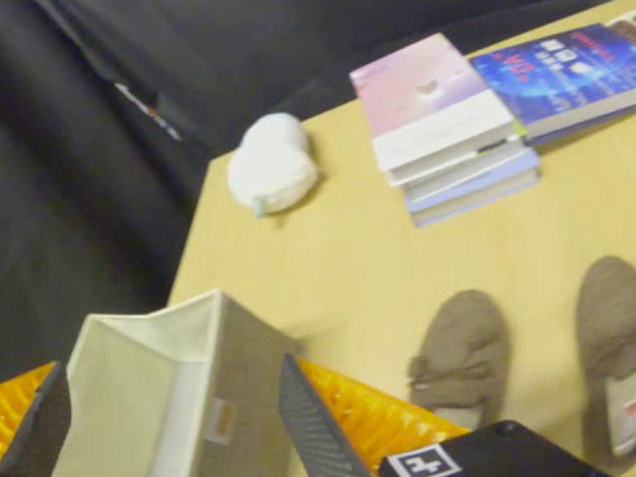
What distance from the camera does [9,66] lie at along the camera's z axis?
0.552 m

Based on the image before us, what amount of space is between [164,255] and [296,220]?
1.150 feet

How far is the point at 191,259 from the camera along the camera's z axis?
2.228ft

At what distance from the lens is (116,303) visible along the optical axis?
2.281 ft

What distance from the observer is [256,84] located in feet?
2.669

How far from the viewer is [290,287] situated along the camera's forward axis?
21.57 inches

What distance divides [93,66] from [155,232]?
1.390ft

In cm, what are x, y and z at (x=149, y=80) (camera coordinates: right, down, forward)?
(-33.9, -38.5, 78.5)

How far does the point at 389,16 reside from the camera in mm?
683

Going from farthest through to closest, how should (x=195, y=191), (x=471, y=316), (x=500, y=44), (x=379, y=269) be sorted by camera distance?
(x=195, y=191)
(x=500, y=44)
(x=379, y=269)
(x=471, y=316)

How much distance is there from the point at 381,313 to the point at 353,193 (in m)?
0.215

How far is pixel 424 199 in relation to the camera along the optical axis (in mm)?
485

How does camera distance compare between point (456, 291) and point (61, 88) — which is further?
point (61, 88)

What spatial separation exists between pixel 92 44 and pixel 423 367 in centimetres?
86.7

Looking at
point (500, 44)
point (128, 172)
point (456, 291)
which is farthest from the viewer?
point (128, 172)

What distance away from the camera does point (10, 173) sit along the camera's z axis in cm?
53.5

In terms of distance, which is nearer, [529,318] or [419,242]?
[529,318]

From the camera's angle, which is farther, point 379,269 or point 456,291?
point 379,269

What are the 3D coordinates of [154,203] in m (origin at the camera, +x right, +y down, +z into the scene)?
(-0.330, -0.081, 0.813)

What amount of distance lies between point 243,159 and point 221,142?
1.226 feet

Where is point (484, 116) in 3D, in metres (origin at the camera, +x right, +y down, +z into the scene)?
(0.193, -0.142, 0.429)

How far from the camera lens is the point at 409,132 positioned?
47.1cm

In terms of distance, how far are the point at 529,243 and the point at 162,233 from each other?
680 millimetres
